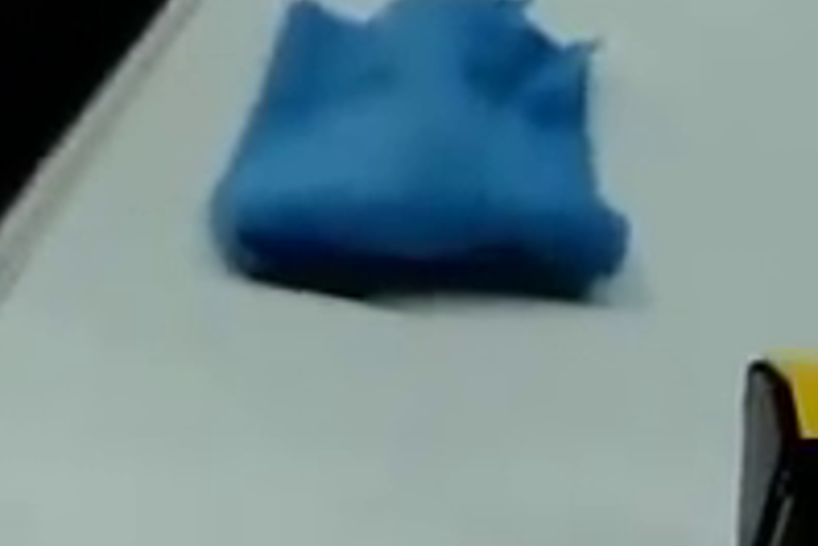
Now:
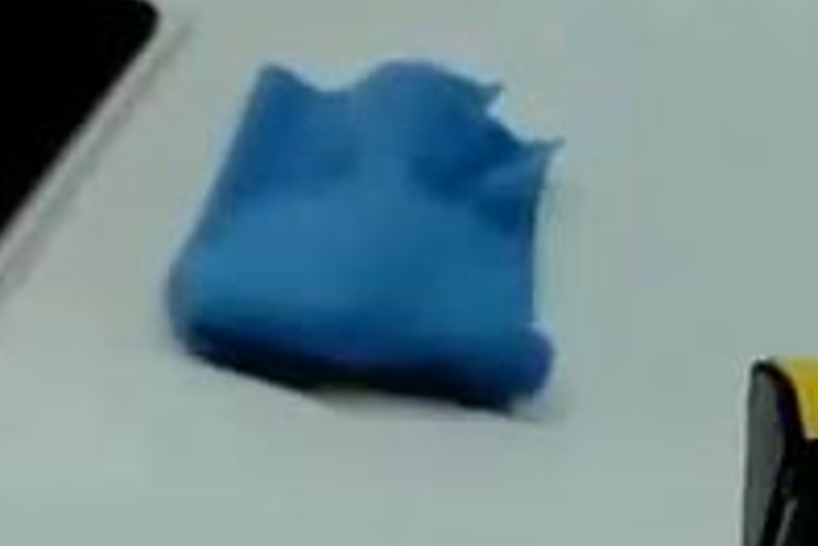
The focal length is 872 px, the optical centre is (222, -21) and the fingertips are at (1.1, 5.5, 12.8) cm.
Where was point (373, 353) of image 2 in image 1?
[436, 242]
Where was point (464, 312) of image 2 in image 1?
[527, 195]
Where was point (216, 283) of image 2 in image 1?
[263, 196]
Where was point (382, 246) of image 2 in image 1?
[431, 146]
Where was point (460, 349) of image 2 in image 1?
[528, 229]
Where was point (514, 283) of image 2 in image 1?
[573, 167]
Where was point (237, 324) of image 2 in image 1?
[288, 230]
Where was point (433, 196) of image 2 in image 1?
[477, 99]
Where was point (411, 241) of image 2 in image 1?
[460, 140]
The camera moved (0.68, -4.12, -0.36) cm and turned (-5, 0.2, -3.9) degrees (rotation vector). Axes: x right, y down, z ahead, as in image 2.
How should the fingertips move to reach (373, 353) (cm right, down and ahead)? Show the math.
Same point in image 1: (436, 242)
Lens distortion: too large to triangulate
Estimated depth: about 18.5 cm
Right of the camera: about 3.5 cm
Down from the camera: about 8.6 cm
Offset = (right, down, depth) - fingertips = (3.5, 8.6, 18.5) - (1.1, 5.5, 12.8) = (2.4, 3.1, 5.7) cm
Between the fingers? no
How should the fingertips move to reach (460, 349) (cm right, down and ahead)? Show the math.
Same point in image 1: (528, 229)
Lens distortion: too large to triangulate
Estimated depth: about 18.1 cm
Right of the camera: about 5.4 cm
Down from the camera: about 8.4 cm
Offset = (right, down, depth) - fingertips = (5.4, 8.4, 18.1) - (1.1, 5.5, 12.8) = (4.3, 2.9, 5.3) cm
Between the fingers? no
